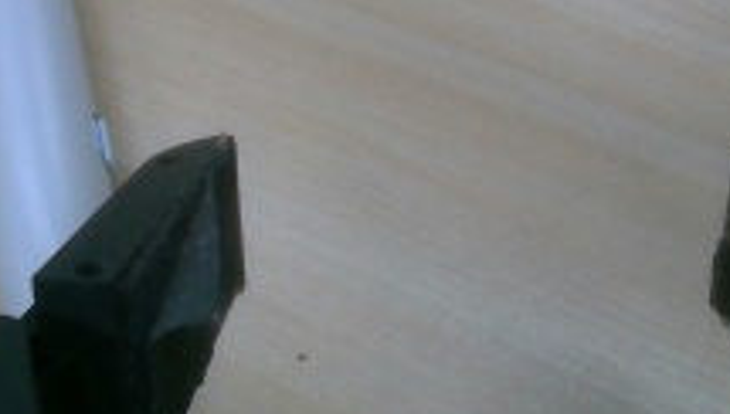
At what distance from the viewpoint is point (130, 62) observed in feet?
0.596

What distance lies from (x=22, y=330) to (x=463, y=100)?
11.5 centimetres

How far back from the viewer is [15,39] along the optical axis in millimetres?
166

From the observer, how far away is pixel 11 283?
0.148 m

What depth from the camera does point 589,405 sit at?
133mm

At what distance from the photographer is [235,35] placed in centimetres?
18.2

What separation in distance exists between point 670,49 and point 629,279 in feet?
0.190

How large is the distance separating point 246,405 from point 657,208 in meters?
0.089

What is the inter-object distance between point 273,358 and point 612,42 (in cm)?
10.2

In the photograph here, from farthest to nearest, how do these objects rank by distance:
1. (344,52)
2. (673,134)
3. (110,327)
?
(344,52), (673,134), (110,327)

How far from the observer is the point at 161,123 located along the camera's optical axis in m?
0.173

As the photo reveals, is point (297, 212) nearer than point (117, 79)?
Yes

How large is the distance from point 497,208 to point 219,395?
6.5cm

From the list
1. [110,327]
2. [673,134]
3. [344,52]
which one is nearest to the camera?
[110,327]

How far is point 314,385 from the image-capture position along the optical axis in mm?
141

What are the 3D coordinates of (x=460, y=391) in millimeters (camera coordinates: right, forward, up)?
(18, 137, -33)

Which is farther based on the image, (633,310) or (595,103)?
(595,103)

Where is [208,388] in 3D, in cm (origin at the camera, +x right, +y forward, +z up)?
(-2.9, 14.4, -3.4)

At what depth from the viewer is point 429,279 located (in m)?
0.147

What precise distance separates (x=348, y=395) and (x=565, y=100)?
78mm

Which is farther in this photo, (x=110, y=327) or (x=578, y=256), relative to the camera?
(x=578, y=256)

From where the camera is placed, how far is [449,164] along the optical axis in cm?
15.8

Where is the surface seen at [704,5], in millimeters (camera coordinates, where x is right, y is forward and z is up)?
(81, 168, 48)
